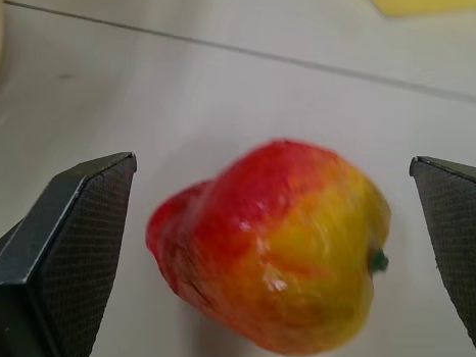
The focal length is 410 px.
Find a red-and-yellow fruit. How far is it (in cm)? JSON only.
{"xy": [270, 247], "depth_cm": 8.9}
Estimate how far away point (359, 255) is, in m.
0.09
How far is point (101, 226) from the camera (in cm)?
7.9
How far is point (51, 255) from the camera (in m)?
0.06
